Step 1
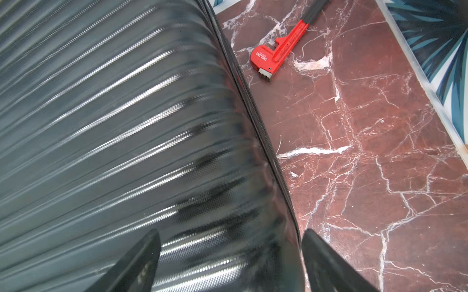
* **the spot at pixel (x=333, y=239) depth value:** 270 mm
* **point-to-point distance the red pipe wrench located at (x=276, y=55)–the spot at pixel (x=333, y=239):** 317 mm
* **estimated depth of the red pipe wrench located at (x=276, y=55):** 309 mm
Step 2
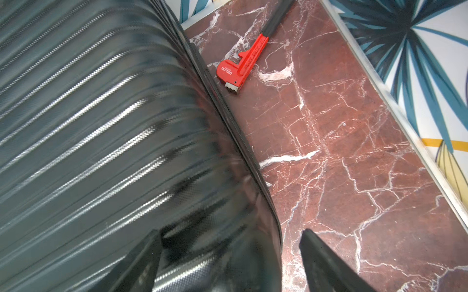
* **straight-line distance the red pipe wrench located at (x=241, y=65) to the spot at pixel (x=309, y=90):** 133 mm
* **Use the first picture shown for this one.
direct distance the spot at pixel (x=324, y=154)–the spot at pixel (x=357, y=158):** 50 mm
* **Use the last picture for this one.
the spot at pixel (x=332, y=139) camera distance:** 282 mm
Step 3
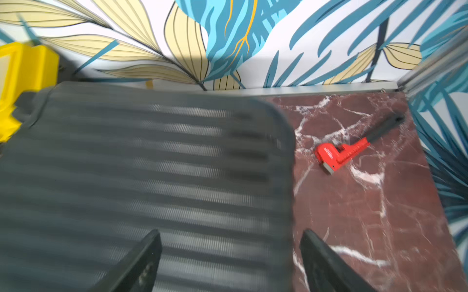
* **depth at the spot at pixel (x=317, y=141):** 387 mm
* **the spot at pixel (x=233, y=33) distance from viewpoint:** 325 mm
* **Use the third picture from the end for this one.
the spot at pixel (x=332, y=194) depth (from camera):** 276 mm
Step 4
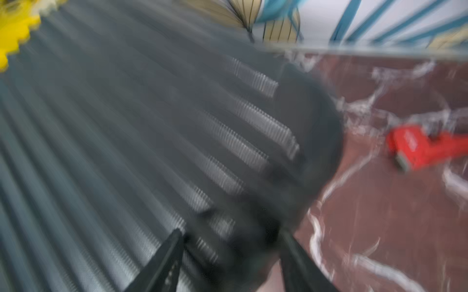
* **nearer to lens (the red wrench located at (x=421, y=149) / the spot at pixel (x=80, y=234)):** the spot at pixel (x=80, y=234)
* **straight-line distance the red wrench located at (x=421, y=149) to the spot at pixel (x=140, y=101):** 366 mm
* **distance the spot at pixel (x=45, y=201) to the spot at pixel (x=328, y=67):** 428 mm
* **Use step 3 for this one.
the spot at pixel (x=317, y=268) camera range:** 79 mm
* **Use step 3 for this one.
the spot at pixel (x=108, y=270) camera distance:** 150 mm
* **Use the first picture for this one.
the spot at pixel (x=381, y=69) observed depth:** 275 mm
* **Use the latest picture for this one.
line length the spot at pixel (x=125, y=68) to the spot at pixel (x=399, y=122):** 391 mm
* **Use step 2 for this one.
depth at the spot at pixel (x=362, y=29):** 312 mm
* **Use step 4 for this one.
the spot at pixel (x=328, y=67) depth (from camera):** 320 mm
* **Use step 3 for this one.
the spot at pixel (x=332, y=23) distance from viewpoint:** 302 mm
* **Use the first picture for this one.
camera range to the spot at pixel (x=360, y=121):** 276 mm
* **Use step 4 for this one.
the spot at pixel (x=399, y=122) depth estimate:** 269 mm
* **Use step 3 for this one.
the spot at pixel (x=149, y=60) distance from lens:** 387 mm
